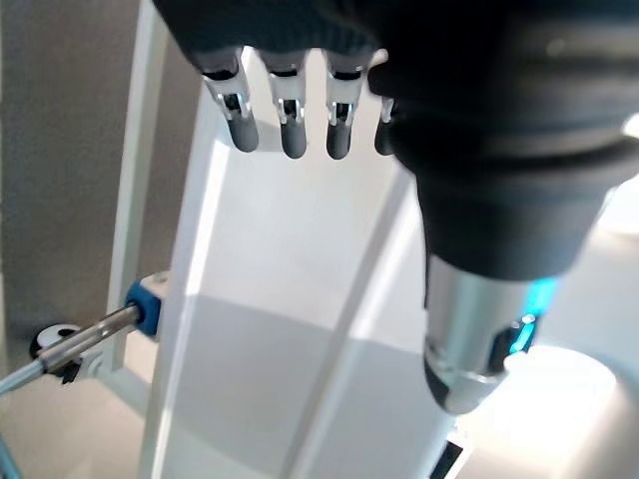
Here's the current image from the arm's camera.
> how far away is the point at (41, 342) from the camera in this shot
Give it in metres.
I'd estimate 0.684 m.
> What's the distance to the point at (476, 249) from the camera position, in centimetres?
I'd say 6.1 cm.
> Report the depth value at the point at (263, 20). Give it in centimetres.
Its depth is about 6.8 cm.
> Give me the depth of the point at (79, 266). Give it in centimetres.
Roughly 72.9 cm from the viewpoint.
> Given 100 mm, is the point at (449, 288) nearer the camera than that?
yes
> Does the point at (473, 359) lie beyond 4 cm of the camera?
yes
